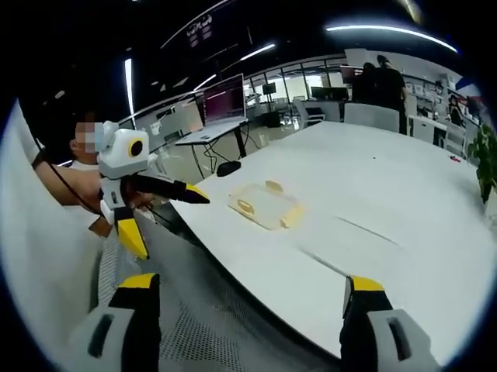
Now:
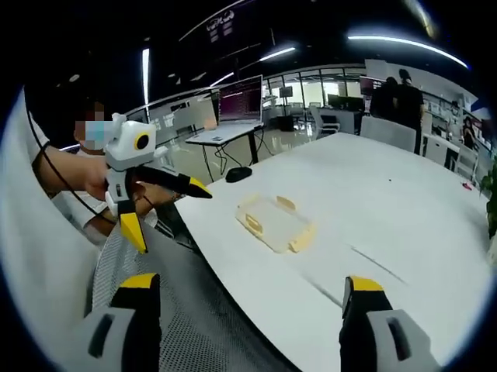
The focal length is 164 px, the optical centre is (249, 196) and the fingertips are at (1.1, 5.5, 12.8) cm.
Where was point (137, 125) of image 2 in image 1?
[130, 132]
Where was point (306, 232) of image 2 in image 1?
[295, 209]
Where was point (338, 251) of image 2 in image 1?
[327, 223]
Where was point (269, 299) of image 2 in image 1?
[266, 272]
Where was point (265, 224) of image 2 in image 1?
[256, 206]
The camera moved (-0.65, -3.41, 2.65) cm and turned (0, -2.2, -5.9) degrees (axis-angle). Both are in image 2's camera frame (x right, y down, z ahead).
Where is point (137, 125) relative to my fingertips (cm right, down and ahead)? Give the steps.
Match in image 1: (130, 132)
Lens distortion: too large to triangulate
Depth ≈ 17.9 cm
Right of the camera ≈ -16.0 cm
Down from the camera ≈ -10.2 cm
From the fingertips = (right, down, depth) − fingertips = (-16.0, -10.2, 17.9) − (1.1, 5.5, 12.8) = (-17.1, -15.7, 5.1) cm
If I closed now, would that point be between the fingertips? no
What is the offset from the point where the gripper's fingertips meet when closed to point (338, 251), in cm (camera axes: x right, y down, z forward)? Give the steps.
Match in image 1: (327, 223)
Lens distortion: too large to triangulate
Depth ≈ 26.1 cm
Right of the camera ≈ 16.6 cm
Down from the camera ≈ 10.3 cm
From the fingertips = (right, down, depth) − fingertips = (16.6, 10.3, 26.1) − (1.1, 5.5, 12.8) = (15.5, 4.8, 13.3) cm
If I closed now, would that point be between the fingertips? no
